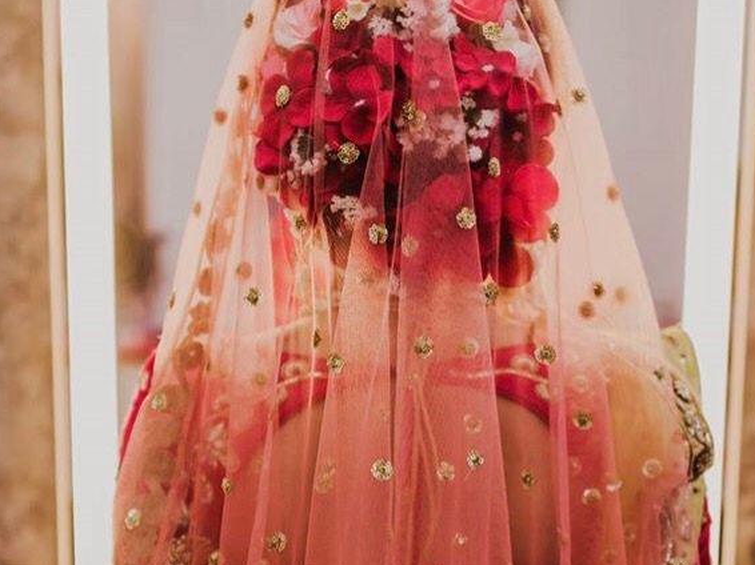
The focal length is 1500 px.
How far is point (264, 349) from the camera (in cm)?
106.0
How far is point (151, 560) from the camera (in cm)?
111.4
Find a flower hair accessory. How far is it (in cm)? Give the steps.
Location: (410, 101)
Edges: (295, 3), (548, 227)
Apparent size = sqrt((548 - 295)^2 + (227 - 3)^2) = 338 px
Real size ≈ 22.7 cm
Distance from the camera = focal length * real size / apparent size = 1500 * 22.7 / 338 = 100.7 cm
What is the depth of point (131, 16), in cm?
133.8
